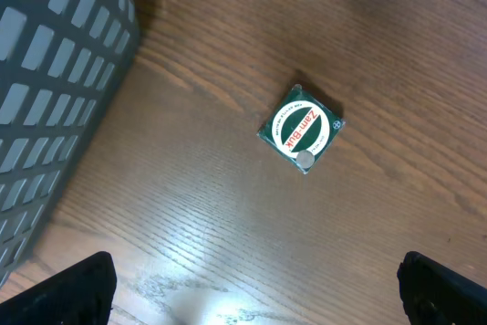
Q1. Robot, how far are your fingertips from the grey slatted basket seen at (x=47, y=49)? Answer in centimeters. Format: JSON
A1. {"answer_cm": 17.7}

